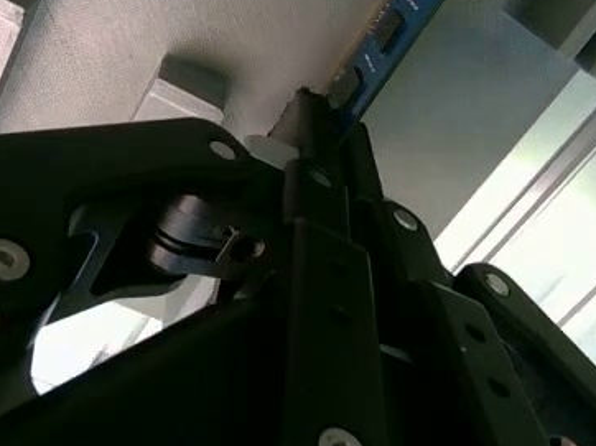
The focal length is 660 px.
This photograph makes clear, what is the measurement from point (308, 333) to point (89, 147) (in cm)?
4.5

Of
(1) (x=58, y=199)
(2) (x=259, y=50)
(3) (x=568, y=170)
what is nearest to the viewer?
(1) (x=58, y=199)

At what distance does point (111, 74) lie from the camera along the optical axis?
0.498ft

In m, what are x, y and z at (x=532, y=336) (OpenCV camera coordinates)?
(0.039, 0.019, 0.112)

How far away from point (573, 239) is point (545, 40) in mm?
79

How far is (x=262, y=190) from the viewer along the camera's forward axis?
0.12m

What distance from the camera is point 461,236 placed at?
0.639 ft

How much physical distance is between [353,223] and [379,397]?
53mm

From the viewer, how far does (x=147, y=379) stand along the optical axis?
0.07m

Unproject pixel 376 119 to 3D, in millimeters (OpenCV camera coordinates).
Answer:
(20, -26, 165)

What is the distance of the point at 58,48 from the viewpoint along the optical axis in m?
0.15

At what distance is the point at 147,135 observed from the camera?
0.11 m

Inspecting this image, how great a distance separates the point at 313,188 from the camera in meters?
0.12

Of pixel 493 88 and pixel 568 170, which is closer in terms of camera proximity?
pixel 493 88

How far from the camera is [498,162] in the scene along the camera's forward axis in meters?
0.18

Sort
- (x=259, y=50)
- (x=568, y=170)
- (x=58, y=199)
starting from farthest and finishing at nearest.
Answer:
(x=568, y=170) → (x=259, y=50) → (x=58, y=199)

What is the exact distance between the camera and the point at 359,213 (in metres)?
0.13

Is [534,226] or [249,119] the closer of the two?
[249,119]

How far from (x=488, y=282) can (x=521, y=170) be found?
0.07 metres

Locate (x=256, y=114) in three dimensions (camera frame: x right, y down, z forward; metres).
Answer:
(-0.011, -0.027, 0.161)

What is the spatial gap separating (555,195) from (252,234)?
11.3 cm

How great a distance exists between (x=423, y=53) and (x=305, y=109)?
0.03m

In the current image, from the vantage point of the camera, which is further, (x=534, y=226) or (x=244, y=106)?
(x=534, y=226)
